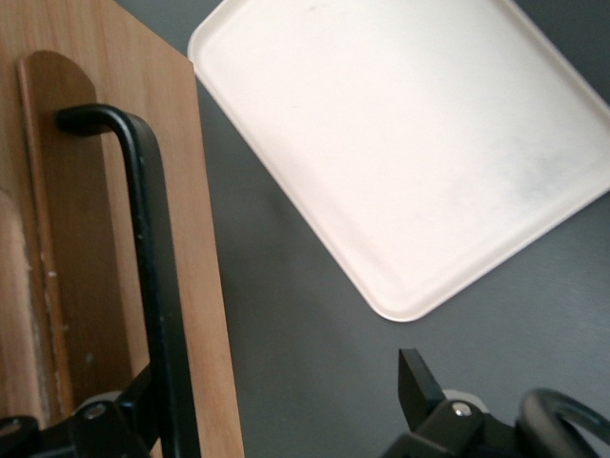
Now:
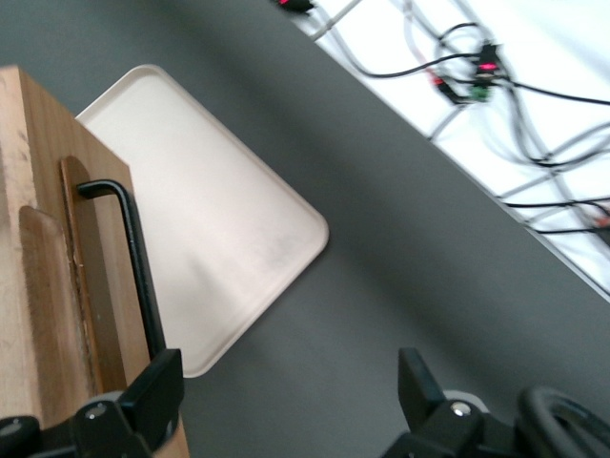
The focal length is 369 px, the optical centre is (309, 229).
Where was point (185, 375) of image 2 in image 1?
[389, 315]
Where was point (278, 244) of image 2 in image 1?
[541, 166]
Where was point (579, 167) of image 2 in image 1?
out of view
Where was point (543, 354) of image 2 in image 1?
out of view
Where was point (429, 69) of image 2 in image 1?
out of view
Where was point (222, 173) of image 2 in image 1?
[469, 50]
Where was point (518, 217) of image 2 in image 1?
out of view
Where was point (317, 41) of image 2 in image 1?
out of view
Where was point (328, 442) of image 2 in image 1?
hidden
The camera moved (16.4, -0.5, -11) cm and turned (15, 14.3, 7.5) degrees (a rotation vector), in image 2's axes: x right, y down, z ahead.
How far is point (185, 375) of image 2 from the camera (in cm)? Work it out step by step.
In image 1: (389, 315)
Lens distortion: small
Without the rotation = (389, 315) rotated by (-15, -14.3, -7.5) degrees = (317, 416)
Disparity in x = 317 - 185 = 132 px
Pixels from centre = 317 - 309 = 8 px
Depth = (focal length × move right - pixels from centre × move ahead) / disparity = (369 × 16.4 - 8 × (-11)) / 132 = (6051.6 - (-88)) / 132 = 6139.6 / 132 = 46.5 cm
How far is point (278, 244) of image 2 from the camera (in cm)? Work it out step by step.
In image 1: (541, 166)
Lens distortion: small
Without the rotation = (541, 166) rotated by (-15, -14.3, -7.5) degrees = (422, 245)
Disparity in x = 422 - 278 = 144 px
Pixels from centre = 422 - 309 = 113 px
Depth = (focal length × move right - pixels from centre × move ahead) / disparity = (369 × 16.4 - 113 × (-11)) / 144 = (6051.6 - (-1243)) / 144 = 7294.6 / 144 = 50.7 cm
